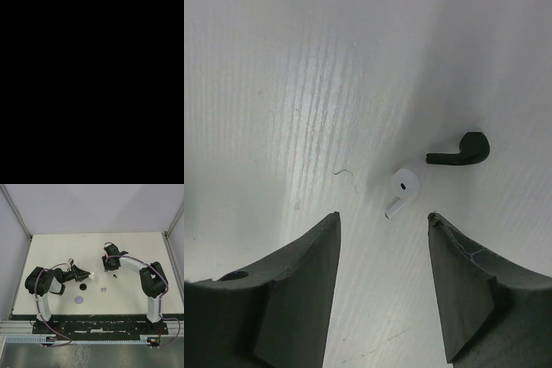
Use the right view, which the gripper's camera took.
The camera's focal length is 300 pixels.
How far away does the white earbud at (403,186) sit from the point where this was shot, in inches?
I'd estimate 6.5 inches.
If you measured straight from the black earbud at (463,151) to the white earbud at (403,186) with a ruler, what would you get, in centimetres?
Approximately 3.8 centimetres.
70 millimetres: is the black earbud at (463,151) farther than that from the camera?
yes
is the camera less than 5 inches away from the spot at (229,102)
no
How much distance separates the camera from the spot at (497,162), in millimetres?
That's 156 millimetres.
